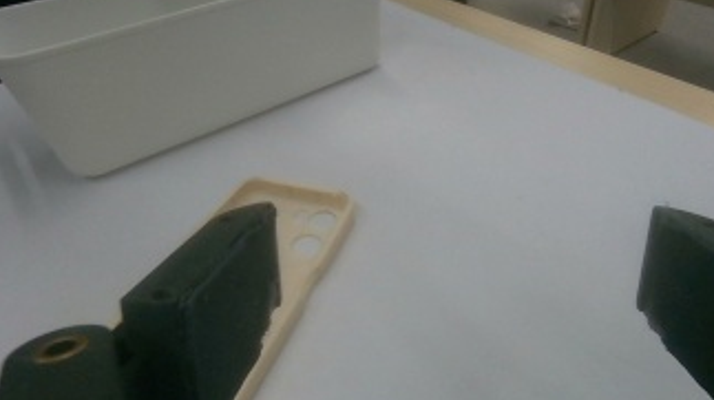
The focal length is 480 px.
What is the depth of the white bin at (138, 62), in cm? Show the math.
Real span: about 25.4 cm
Opposite edges: (16, 98), (377, 20)
Apparent span = sqrt((377 - 16)^2 + (98 - 20)^2) = 369 px
Depth = focal length * real span / apparent span = 480 * 25.4 / 369 = 33.0 cm
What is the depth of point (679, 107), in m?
0.423
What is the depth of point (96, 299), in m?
0.253
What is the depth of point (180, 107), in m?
0.335
